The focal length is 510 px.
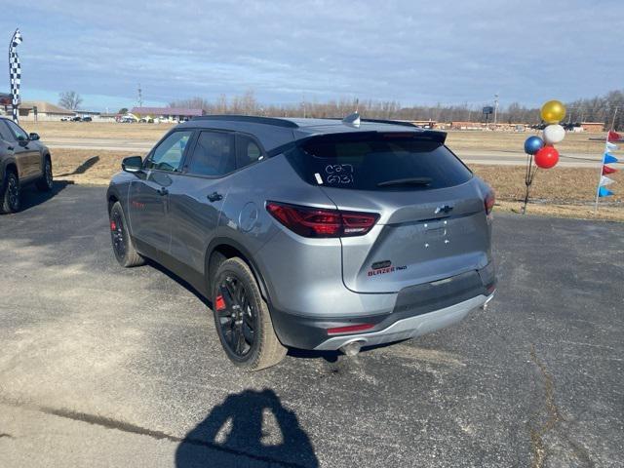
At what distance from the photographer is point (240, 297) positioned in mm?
3504

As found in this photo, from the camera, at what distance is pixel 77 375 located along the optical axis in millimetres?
3479

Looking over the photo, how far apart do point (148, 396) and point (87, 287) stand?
2469 mm

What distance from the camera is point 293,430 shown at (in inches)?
115

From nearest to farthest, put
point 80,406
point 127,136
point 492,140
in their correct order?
point 80,406 < point 127,136 < point 492,140

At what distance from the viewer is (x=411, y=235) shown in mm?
3020

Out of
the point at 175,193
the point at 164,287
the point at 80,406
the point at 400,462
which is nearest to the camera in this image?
the point at 400,462

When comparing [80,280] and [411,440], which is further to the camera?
[80,280]

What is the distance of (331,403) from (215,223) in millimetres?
1452

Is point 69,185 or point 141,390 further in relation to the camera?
point 69,185

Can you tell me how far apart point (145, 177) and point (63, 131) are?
5117 cm

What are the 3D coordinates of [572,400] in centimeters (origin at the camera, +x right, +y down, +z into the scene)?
(168, 107, 327)

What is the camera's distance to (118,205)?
227 inches

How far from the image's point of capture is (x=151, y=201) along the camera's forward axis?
4738 mm

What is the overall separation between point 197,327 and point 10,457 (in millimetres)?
1811

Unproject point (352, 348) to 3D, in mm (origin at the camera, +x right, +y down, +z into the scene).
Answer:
(242, 686, 3039)

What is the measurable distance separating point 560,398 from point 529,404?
0.79ft

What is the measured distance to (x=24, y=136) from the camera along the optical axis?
1027 cm

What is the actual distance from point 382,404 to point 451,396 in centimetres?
48

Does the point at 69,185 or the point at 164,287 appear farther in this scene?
the point at 69,185

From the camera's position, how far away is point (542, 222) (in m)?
9.05

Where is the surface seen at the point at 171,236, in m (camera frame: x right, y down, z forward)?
(-1.22, 0.02, 4.39)

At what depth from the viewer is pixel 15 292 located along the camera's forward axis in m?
5.08
